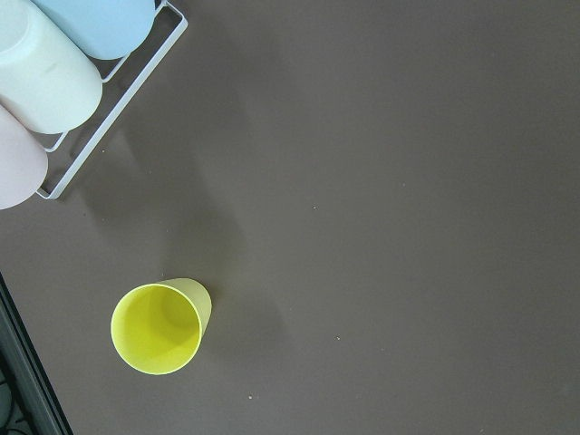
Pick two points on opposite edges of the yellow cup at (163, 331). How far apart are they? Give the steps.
Actual size ≈ 8.3 cm
Edges: (154, 283), (171, 371)
Apparent size = √((171 − 154)² + (371 − 283)²) = 90 px
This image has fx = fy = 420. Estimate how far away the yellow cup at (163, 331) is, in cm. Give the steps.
Distance = focal length × actual size ÷ apparent size = 420 × 8.3 ÷ 90 = 38.7 cm
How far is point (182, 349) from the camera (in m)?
0.382
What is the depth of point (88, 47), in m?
0.319
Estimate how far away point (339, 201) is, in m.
0.414
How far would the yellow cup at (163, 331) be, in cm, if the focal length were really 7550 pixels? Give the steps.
Distance = focal length × actual size ÷ apparent size = 7550 × 8.3 ÷ 90 = 696.3 cm
